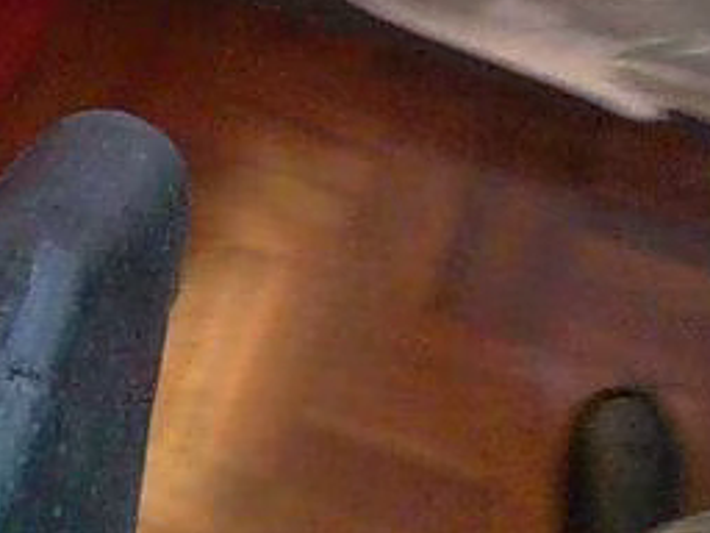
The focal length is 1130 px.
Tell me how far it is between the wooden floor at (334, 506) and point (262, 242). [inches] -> 6.2 in
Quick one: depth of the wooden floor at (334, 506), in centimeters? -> 66.4 cm
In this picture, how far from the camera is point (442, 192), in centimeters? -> 67.6 cm
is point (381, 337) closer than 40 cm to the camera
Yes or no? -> No
